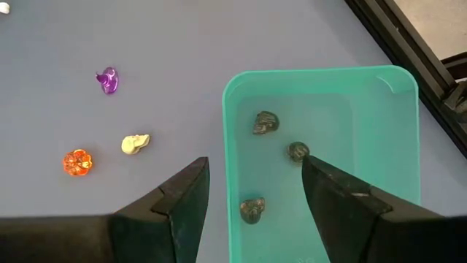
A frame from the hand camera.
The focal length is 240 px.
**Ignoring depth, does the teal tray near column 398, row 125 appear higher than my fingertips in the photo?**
yes

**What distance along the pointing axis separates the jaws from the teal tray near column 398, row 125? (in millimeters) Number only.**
56

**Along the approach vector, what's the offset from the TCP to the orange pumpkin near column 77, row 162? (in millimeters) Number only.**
92

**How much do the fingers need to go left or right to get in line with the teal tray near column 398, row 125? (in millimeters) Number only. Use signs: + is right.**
+103

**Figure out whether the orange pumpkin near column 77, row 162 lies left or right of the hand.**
left

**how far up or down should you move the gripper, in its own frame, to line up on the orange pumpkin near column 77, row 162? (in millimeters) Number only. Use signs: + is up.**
-45

